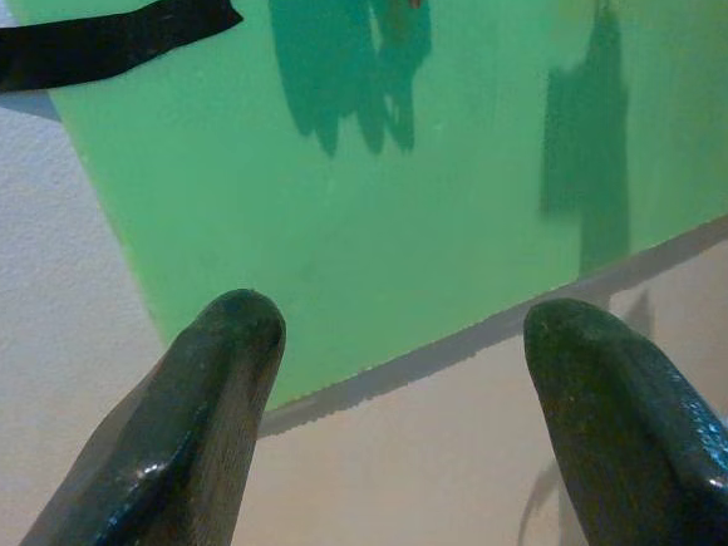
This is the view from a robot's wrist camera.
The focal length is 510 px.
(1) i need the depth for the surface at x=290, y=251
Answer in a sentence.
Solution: That's 216 millimeters.
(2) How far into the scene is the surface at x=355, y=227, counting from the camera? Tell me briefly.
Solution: 224 millimeters, roughly.
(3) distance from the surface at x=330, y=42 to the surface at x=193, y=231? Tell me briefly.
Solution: 87 millimeters
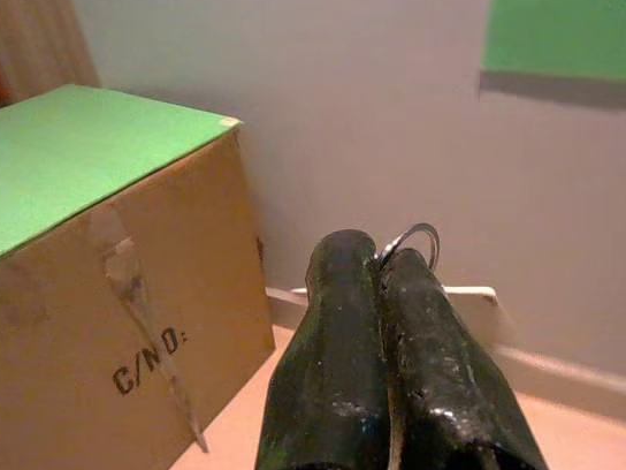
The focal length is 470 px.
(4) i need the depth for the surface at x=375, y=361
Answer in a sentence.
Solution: That's 60 millimeters.
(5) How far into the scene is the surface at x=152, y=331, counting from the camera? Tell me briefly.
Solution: 634 millimeters, roughly.
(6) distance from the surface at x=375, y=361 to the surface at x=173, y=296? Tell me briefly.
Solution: 626 millimeters
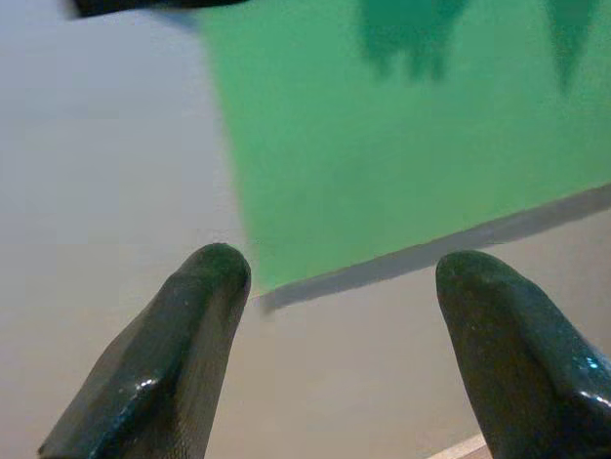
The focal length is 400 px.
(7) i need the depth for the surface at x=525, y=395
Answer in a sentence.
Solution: That's 64 millimeters.
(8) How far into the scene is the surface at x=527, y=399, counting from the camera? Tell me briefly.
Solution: 64 millimeters, roughly.
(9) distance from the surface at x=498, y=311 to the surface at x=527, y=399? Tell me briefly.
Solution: 15 millimeters
